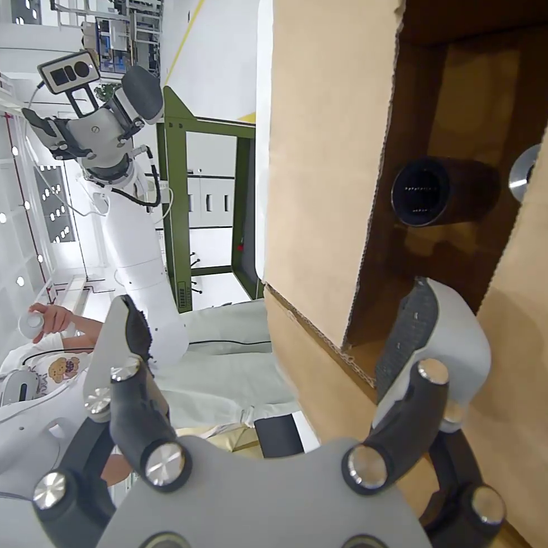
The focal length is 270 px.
Q: Which side of the photo is the box at pixel (488, 78) on, left or right?
A: Right.
Q: If I pad the canvas so the dark cylinder at pixel (433, 191) ends up centred, which side needs no padding, right or left?
A: Left.
